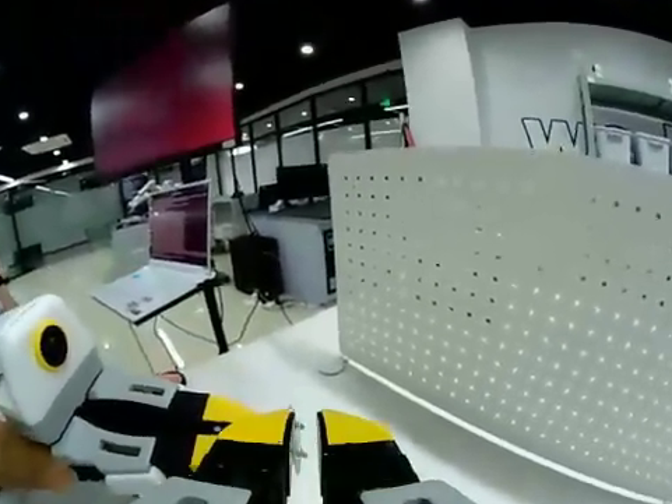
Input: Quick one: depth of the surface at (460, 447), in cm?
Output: 31.4 cm
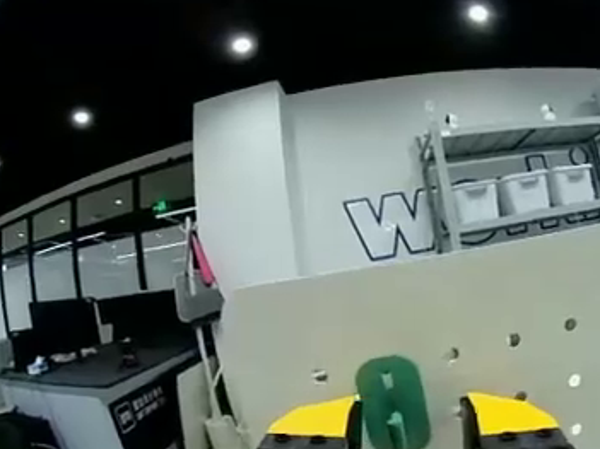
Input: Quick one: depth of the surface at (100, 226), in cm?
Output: 365.5 cm
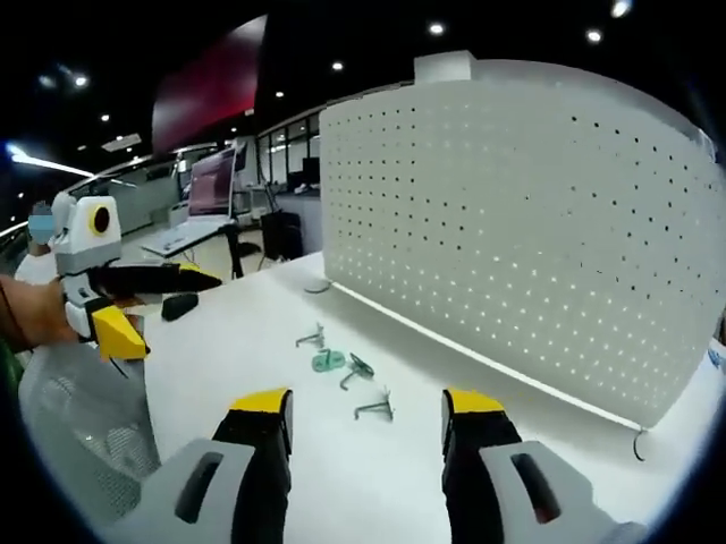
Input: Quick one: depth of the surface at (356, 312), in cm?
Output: 42.7 cm
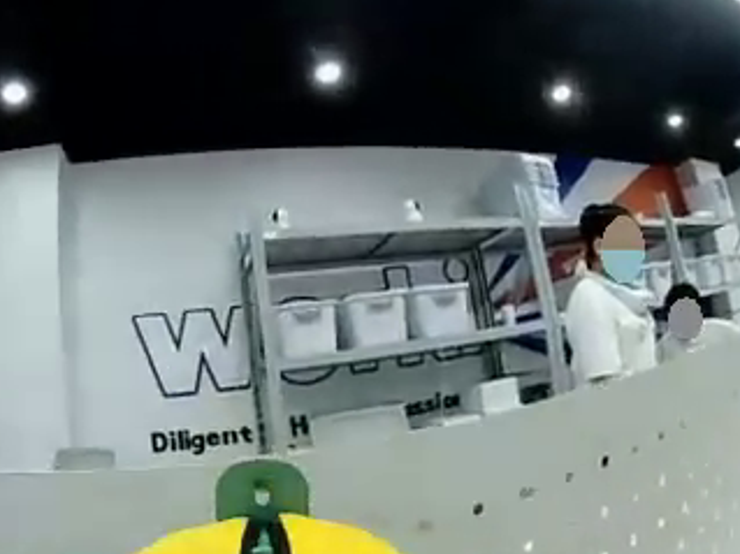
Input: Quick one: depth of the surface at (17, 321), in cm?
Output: 189.9 cm
